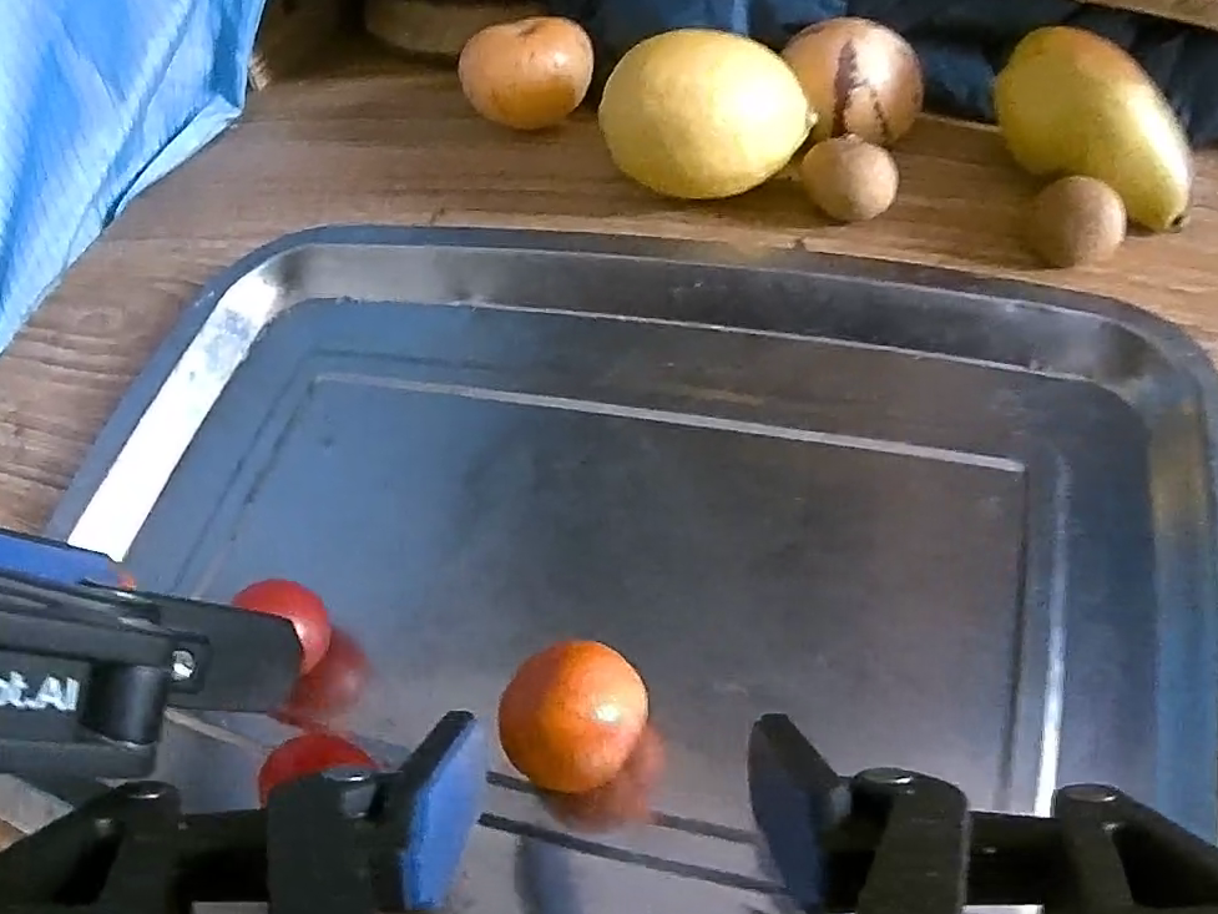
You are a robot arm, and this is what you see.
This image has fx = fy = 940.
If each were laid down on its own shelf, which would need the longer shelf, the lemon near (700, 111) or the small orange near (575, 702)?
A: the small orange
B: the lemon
B

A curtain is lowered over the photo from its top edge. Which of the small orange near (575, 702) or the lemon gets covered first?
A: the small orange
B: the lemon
B

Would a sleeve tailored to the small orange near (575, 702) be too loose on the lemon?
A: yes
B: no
B

